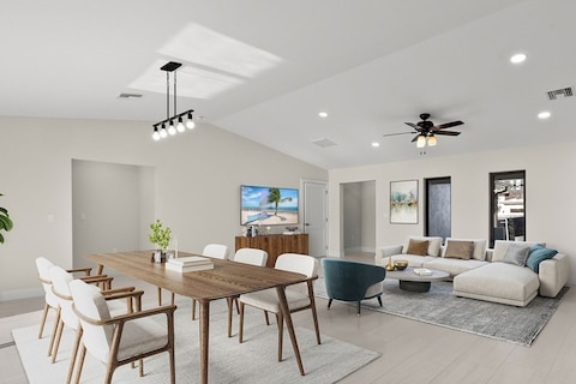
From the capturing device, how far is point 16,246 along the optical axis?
5.18 m

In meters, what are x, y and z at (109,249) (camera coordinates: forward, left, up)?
(7.13, 3.47, -1.15)

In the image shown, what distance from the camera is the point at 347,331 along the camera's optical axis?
11.1 feet

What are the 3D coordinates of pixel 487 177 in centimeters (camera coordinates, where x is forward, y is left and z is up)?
(646, -388, 28)

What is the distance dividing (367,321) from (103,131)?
5.02 meters

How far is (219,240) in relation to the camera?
7218 mm

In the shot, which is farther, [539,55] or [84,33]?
[539,55]

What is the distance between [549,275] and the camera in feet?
14.4

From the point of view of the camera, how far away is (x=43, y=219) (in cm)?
539

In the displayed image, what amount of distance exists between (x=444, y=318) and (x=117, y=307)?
3266 millimetres

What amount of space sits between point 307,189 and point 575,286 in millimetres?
5778

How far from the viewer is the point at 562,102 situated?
4.40m

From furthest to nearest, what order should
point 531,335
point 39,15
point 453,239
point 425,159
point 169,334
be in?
point 425,159, point 453,239, point 531,335, point 39,15, point 169,334

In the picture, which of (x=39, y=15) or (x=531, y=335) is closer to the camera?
(x=39, y=15)

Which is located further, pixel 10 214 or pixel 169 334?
pixel 10 214

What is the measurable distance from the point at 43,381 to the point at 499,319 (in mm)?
4210

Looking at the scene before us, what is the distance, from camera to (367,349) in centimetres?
290

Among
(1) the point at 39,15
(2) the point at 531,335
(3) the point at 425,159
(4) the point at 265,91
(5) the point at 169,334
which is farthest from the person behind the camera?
(3) the point at 425,159

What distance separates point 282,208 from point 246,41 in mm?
5266

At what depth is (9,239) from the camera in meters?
5.13

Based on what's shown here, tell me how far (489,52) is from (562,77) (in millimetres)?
1070

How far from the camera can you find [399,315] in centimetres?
387

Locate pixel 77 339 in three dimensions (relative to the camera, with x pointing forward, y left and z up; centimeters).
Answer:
(239, 139, -99)
